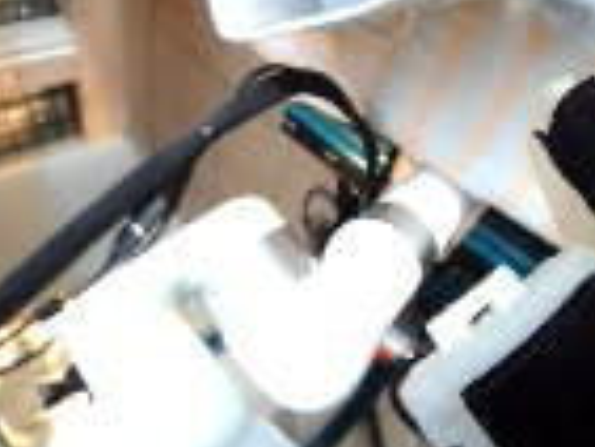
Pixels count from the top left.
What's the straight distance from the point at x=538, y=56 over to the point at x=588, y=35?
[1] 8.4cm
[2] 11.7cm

1

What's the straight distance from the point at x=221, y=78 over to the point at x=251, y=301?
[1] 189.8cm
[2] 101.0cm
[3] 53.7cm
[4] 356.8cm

1

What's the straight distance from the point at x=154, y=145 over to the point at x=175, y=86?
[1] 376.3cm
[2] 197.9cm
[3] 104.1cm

3

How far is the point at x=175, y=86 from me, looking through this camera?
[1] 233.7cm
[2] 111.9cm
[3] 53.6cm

1

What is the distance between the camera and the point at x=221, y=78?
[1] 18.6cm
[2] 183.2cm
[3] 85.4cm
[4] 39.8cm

2

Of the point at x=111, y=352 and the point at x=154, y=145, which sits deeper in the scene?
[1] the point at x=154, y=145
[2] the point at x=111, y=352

1

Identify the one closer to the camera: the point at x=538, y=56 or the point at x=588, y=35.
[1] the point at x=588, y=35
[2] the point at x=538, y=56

1

